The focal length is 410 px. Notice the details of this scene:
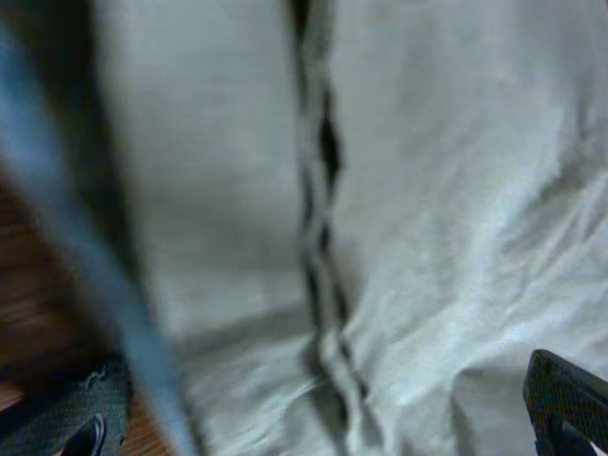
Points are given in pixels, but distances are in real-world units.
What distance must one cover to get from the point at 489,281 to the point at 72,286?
5.35 inches

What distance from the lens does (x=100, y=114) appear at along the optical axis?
9.8 cm

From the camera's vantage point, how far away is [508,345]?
16.4 centimetres

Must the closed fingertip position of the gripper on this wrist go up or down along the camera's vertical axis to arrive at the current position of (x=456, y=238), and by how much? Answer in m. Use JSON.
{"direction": "up", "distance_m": 0.030}

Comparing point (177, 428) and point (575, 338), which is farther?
point (575, 338)

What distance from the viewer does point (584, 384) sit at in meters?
0.07

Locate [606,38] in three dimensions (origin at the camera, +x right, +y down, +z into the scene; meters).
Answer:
(0.132, -0.083, 0.171)

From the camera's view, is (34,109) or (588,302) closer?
(34,109)

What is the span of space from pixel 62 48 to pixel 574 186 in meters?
0.18

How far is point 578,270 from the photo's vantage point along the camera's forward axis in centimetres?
16.9

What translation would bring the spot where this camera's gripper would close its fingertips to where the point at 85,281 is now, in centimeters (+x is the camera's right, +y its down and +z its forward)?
(-5.6, -2.1, 0.4)

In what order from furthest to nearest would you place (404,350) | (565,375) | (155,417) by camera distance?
(404,350)
(155,417)
(565,375)

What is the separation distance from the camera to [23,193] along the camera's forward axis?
93mm

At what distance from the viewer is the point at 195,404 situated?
0.11 metres

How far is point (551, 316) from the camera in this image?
169 mm

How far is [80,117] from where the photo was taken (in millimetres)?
96

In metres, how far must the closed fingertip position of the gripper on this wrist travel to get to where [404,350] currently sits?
0.05

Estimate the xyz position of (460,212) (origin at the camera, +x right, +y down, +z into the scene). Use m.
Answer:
(0.056, -0.006, 0.143)

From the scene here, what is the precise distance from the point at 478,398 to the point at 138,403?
12.6cm

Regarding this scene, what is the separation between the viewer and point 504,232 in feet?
0.50

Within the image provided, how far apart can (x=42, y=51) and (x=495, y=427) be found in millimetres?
190

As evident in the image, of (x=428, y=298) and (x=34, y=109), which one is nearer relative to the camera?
(x=34, y=109)

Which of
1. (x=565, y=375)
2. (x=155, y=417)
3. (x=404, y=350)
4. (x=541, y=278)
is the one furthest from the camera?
(x=541, y=278)

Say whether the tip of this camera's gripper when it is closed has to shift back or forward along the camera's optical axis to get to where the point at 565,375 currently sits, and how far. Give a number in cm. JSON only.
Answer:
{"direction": "back", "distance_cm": 1.8}

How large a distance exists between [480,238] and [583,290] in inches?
2.65

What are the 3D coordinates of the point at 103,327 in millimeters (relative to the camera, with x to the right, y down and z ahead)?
(-48, 24, 101)

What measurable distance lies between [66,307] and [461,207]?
0.12 meters
